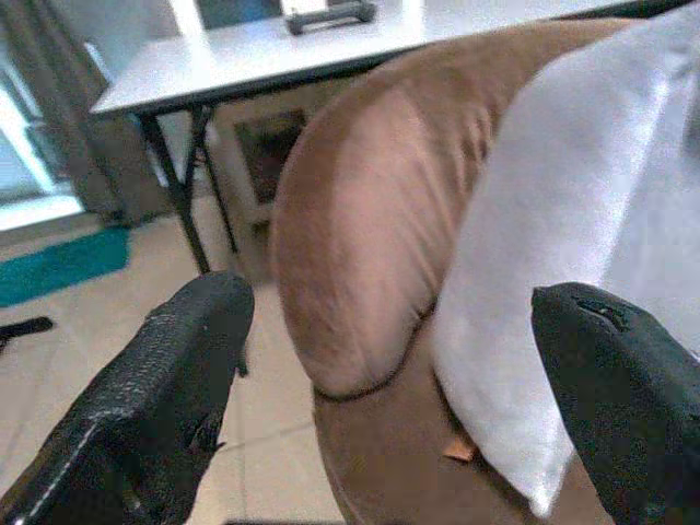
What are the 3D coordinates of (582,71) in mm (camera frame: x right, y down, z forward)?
(188, -160, 366)

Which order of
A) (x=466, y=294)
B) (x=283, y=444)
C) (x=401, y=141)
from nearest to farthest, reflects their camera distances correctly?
(x=466, y=294)
(x=401, y=141)
(x=283, y=444)

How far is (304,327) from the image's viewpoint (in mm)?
517

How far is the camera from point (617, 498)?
75mm

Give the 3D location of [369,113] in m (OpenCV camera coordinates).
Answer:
(0.018, -0.205, 0.602)

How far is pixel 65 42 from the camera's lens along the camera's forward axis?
1269mm

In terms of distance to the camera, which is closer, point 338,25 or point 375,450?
point 375,450

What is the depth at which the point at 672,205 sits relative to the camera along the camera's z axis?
383mm

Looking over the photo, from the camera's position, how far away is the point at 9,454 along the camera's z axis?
1002 millimetres

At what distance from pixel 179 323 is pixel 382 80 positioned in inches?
25.10

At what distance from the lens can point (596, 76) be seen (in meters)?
0.354

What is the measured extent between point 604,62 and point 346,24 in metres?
0.696

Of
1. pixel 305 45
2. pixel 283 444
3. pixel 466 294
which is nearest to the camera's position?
pixel 466 294

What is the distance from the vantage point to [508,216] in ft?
1.328

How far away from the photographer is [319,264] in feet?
1.660

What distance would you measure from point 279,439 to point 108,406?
97.9 centimetres

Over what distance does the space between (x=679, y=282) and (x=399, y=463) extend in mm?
342

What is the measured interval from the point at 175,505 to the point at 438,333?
435 millimetres

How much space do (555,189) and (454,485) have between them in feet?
1.071

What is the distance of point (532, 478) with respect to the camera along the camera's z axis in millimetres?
380

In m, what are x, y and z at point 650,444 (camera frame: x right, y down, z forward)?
(0.044, 0.027, 0.066)

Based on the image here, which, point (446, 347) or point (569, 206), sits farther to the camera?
point (446, 347)

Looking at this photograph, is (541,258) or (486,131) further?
(486,131)
